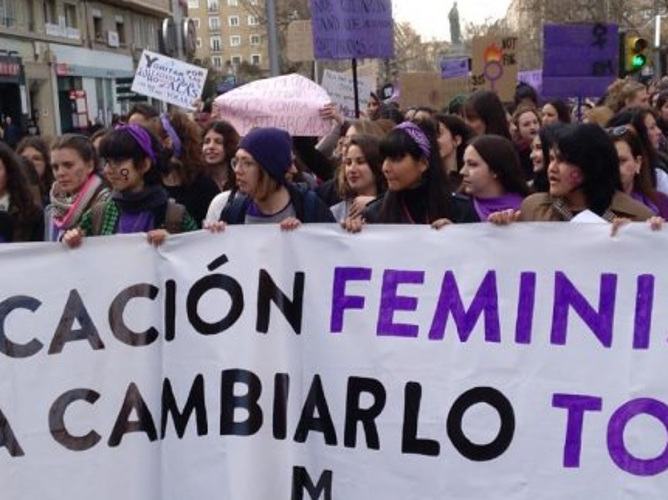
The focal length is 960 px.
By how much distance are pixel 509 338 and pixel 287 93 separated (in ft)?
20.1

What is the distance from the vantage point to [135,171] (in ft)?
14.0

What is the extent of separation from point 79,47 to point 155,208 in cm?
4153

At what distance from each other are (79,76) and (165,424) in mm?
42064

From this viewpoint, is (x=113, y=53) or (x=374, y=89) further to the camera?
(x=113, y=53)

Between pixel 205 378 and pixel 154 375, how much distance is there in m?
0.20

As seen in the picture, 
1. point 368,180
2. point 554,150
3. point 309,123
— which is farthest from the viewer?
point 309,123

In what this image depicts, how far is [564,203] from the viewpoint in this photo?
147 inches

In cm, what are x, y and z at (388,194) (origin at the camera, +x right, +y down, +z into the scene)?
(24, -24, 413)

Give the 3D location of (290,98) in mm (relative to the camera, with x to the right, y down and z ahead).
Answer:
(-402, -1429, 8935)

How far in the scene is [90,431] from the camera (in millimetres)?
3598

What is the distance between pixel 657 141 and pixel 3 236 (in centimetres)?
414

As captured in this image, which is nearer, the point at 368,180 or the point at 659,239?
the point at 659,239

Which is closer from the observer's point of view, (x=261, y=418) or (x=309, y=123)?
(x=261, y=418)

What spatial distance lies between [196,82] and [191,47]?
13205 mm

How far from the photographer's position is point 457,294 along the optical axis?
10.9 feet

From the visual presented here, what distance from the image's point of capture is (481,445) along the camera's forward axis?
325 cm

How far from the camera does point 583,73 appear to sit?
10402mm

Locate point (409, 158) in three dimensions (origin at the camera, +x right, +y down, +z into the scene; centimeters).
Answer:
(32, -39, 403)

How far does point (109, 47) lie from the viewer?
157ft

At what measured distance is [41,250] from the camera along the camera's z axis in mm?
3653

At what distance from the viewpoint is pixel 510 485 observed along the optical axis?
10.5 feet

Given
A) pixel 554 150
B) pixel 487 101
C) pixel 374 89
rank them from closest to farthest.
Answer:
pixel 554 150 → pixel 487 101 → pixel 374 89
